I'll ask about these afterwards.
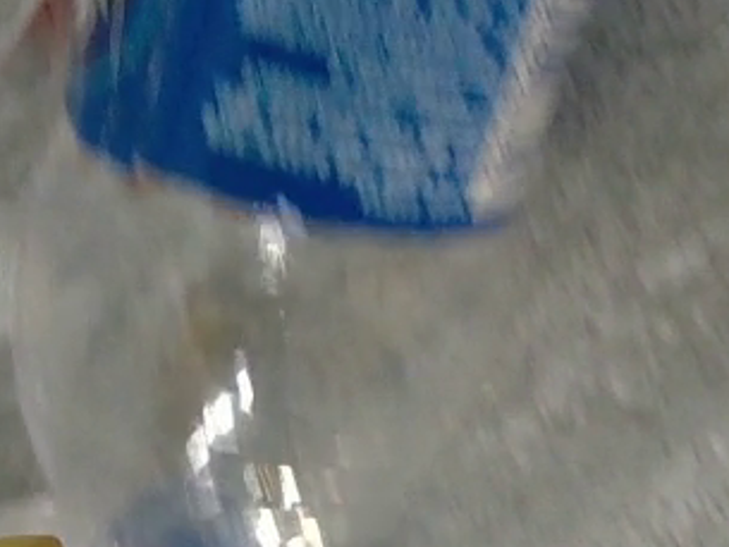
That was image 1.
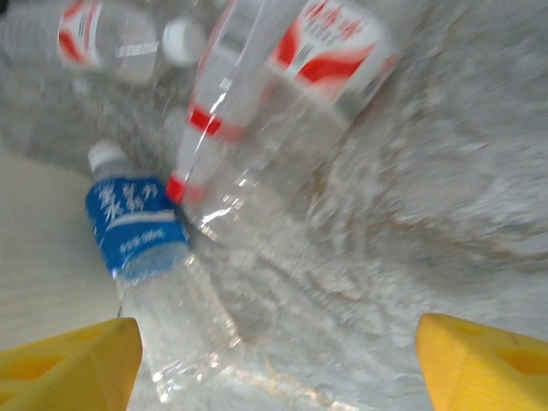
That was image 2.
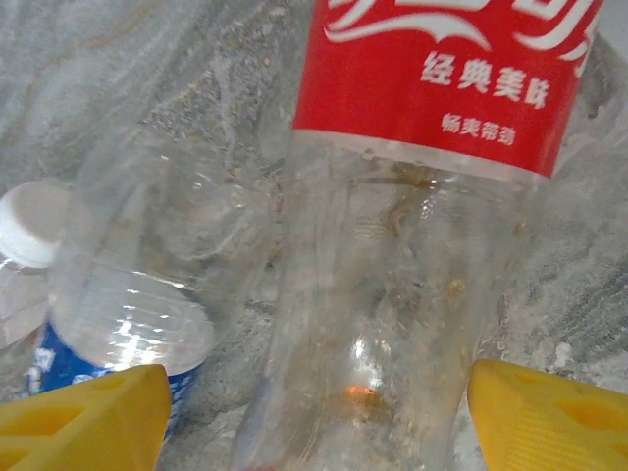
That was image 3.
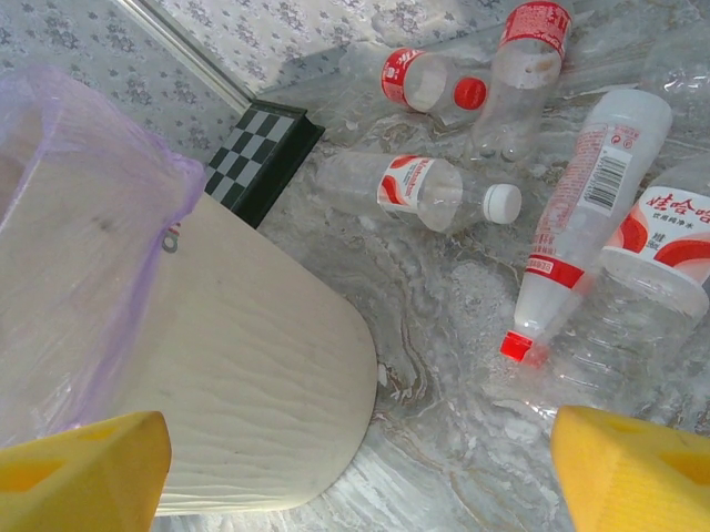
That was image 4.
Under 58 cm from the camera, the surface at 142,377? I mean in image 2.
Yes.

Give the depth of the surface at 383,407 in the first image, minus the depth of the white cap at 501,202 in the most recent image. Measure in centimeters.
-18.0 cm.

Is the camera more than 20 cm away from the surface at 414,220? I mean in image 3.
No.

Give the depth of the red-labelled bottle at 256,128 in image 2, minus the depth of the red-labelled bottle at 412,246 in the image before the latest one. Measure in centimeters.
12.2 cm.

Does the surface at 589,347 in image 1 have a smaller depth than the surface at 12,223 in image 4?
Yes.

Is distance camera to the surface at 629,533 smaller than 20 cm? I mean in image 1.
Yes.

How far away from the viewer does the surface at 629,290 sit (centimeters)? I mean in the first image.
13.1 cm.

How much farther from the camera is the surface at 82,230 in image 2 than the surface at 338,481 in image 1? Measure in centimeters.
10.7 cm.

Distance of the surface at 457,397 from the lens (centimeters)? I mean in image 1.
15.3 cm.

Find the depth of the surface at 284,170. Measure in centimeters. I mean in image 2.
25.5 cm.

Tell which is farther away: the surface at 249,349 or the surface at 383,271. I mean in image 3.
The surface at 249,349.

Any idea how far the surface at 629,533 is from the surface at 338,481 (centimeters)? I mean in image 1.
5.5 cm.

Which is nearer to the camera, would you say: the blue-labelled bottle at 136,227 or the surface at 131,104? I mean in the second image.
The blue-labelled bottle at 136,227.

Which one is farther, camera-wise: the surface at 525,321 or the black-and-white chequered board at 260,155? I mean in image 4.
The black-and-white chequered board at 260,155.

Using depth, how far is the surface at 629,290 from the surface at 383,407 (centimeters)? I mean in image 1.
5.1 cm.

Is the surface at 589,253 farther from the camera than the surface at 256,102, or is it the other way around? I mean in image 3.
The surface at 256,102.

